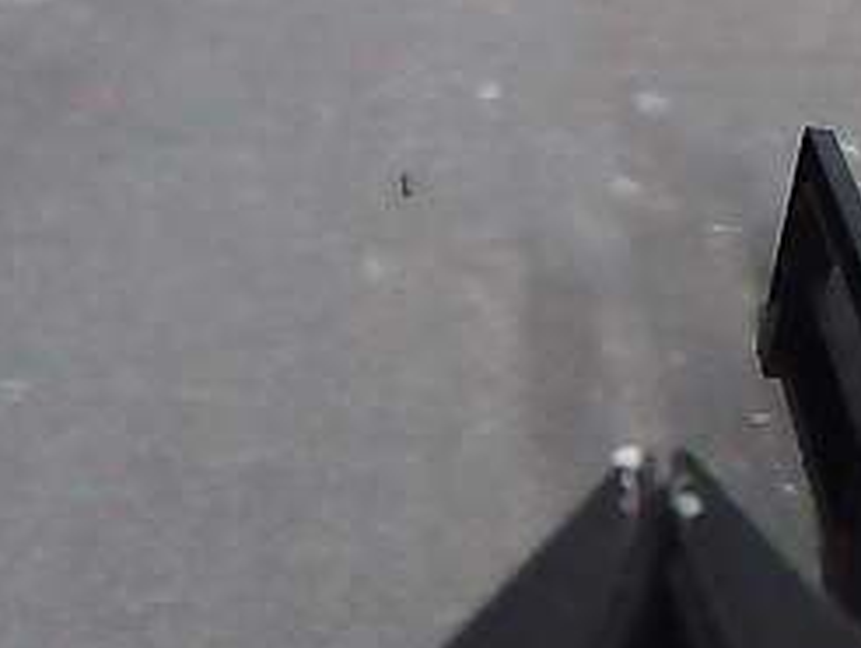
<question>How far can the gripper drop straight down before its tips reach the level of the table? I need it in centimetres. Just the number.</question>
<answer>18.6</answer>
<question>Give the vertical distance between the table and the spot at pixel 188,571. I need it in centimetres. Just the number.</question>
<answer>0.0</answer>
